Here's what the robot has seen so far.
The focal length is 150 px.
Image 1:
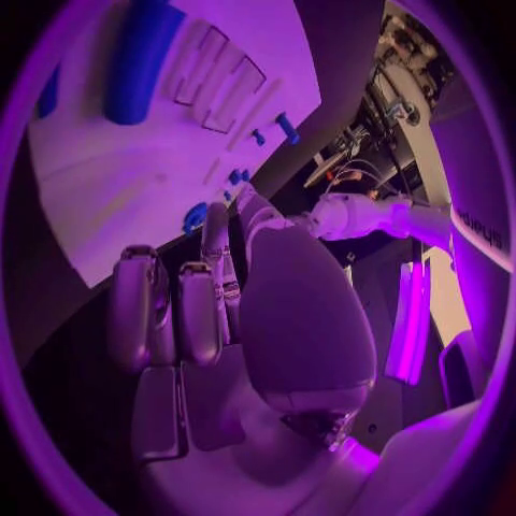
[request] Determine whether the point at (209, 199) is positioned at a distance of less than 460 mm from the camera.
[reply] Yes.
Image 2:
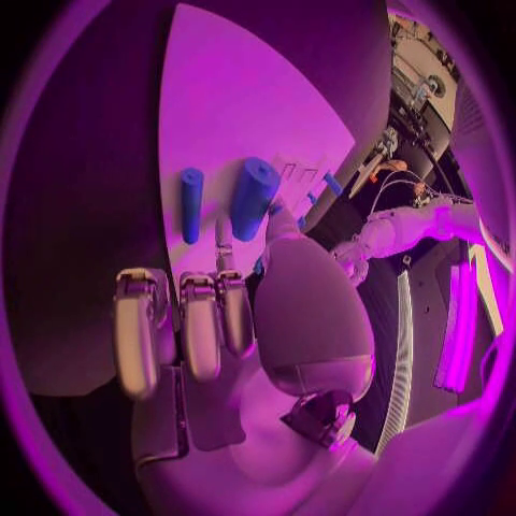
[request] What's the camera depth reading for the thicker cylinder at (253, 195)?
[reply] 111 mm.
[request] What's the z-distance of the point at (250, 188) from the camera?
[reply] 108 mm.
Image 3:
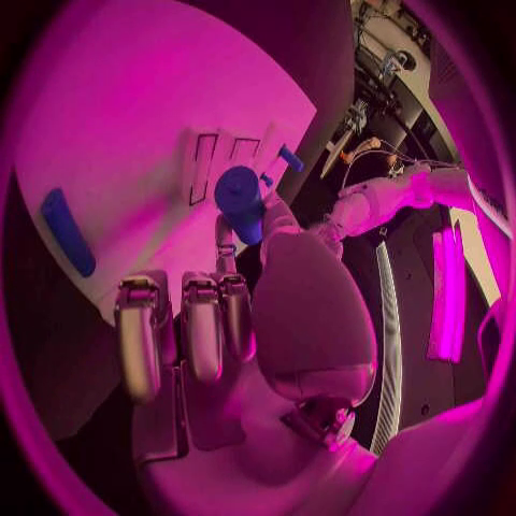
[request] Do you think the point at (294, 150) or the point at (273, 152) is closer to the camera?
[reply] The point at (273, 152).
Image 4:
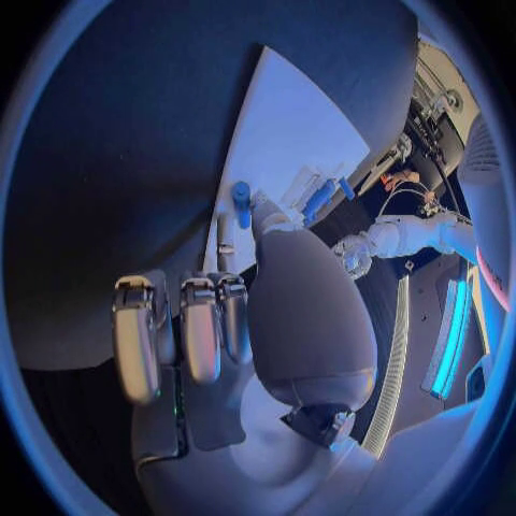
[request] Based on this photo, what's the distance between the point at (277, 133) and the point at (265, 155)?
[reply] 17 mm.
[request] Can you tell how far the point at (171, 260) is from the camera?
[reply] 140 mm.
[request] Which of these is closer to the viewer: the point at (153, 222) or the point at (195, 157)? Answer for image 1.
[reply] The point at (195, 157).
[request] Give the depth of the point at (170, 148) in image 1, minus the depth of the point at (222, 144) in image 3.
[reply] 21 mm.
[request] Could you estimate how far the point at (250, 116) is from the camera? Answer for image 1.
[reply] 156 mm.
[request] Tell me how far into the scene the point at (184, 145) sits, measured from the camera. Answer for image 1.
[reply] 134 mm.
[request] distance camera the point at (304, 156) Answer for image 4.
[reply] 137 mm.
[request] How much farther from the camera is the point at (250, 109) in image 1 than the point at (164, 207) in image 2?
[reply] 59 mm.
